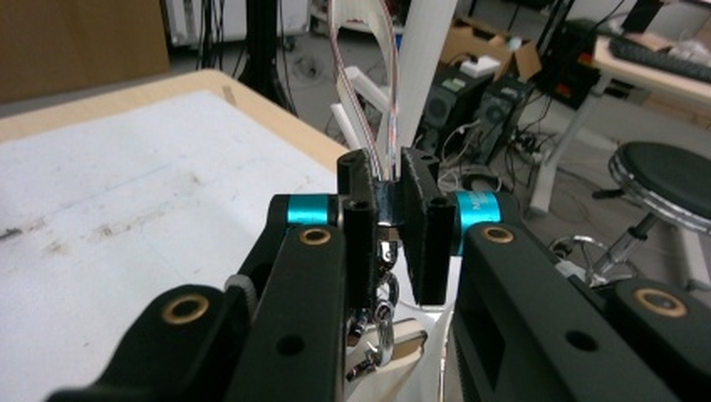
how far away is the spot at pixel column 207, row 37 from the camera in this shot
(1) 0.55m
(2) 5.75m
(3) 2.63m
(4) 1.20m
4

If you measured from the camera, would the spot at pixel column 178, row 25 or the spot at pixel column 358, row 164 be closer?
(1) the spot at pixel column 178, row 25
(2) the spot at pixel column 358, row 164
2

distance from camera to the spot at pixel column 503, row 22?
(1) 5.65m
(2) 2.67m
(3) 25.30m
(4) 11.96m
2

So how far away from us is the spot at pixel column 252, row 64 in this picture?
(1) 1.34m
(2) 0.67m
1

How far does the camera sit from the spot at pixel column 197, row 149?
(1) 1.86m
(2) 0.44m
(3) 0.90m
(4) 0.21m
2

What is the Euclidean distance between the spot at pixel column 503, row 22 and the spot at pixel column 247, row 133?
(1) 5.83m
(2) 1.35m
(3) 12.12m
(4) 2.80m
4

